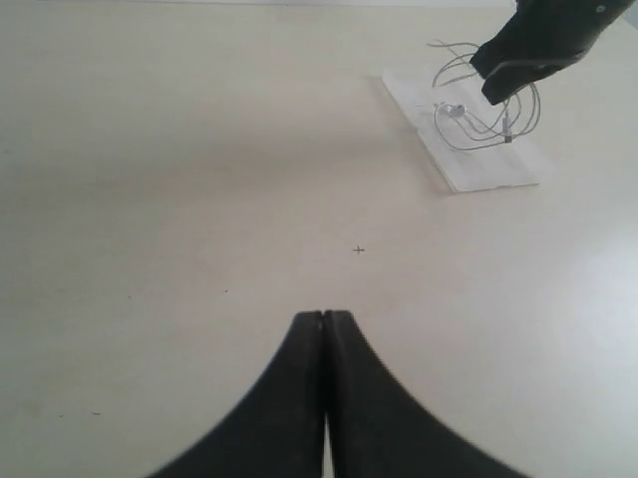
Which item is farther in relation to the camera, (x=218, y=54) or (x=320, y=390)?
(x=218, y=54)

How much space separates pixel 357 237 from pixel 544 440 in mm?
186

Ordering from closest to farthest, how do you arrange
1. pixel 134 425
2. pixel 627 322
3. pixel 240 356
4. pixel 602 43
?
pixel 134 425, pixel 240 356, pixel 627 322, pixel 602 43

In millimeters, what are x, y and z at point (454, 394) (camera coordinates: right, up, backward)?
(89, -116, -322)

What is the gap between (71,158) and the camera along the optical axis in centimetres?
37.9

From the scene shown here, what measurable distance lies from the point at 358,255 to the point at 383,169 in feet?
0.356

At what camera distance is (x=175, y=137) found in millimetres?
419

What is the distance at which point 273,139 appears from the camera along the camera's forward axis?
0.447 metres

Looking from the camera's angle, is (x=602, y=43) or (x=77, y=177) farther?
(x=602, y=43)

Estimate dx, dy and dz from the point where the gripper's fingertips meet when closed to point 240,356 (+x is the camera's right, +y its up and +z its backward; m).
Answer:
(-0.049, -0.055, -0.187)

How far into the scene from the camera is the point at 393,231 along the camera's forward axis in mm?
405

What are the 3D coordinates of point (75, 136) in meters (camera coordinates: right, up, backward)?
(-0.193, 0.064, -0.395)

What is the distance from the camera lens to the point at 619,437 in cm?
32.9

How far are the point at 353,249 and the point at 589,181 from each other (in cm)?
29.5

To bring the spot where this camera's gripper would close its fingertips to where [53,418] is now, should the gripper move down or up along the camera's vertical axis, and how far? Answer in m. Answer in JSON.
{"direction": "down", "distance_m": 0.075}

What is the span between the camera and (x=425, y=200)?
0.440 m

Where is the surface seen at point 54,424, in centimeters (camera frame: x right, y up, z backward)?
(-13.7, -10.9, -25.9)

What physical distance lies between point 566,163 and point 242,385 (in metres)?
0.421

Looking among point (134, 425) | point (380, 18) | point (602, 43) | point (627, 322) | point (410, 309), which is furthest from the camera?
point (602, 43)

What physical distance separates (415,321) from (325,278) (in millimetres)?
71

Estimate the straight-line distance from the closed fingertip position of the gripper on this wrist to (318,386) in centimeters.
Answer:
3.1

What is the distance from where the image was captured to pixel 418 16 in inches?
27.06

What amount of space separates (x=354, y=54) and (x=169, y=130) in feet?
0.852

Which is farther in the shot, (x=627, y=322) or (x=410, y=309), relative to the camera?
(x=627, y=322)

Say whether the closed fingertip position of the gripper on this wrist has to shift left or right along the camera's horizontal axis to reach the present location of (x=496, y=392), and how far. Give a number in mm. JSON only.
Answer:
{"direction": "right", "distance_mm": 118}

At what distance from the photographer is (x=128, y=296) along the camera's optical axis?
12.42 inches

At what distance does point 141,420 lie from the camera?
0.270 m
